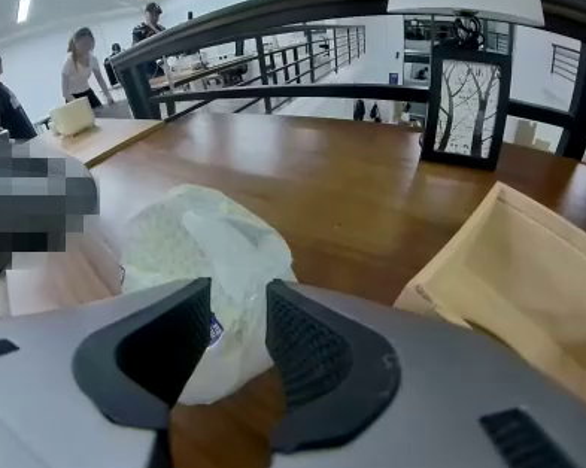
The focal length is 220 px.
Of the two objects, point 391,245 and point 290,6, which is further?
point 290,6

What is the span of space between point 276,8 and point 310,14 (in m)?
0.081

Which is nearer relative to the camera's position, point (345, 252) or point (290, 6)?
point (345, 252)

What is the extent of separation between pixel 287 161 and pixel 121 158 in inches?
15.57

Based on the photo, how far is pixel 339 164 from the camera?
0.315 metres

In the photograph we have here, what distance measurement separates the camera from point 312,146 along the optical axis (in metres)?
0.356

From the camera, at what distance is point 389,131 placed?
1.225ft

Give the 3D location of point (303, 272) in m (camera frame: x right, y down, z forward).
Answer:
(0.009, 0.033, 0.204)

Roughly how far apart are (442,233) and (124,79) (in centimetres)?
120.8

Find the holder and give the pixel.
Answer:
[534,277]

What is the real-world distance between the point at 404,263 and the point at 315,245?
3.21 inches

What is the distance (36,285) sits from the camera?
17.1 cm

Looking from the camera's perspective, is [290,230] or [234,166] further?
[234,166]

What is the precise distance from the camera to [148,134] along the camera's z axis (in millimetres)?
489

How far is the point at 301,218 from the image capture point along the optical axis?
24.8 centimetres

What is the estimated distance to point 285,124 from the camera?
0.432 m

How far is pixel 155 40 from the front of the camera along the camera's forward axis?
47.4 centimetres

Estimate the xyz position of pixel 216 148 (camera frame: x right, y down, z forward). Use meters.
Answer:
(-0.140, -0.159, 0.383)
